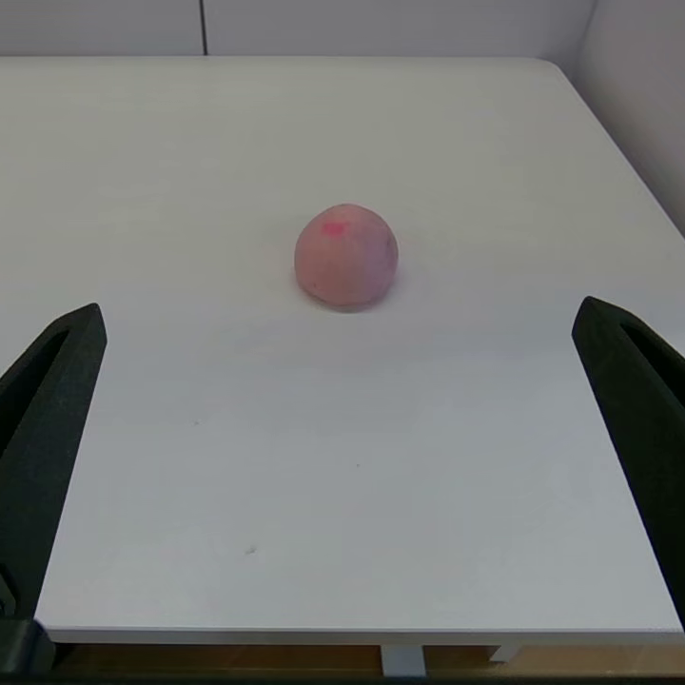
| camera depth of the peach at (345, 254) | 14.1 in |
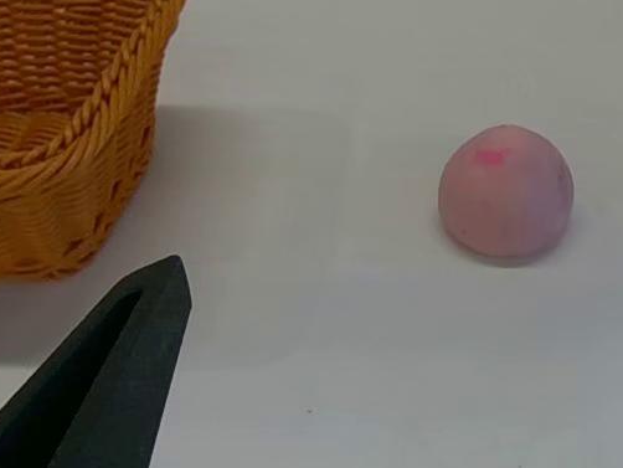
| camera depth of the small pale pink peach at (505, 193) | 14.1 in |
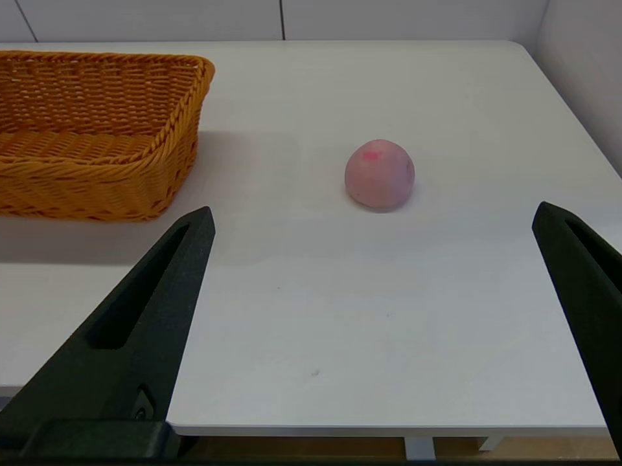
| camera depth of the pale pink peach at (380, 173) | 14.1 in |
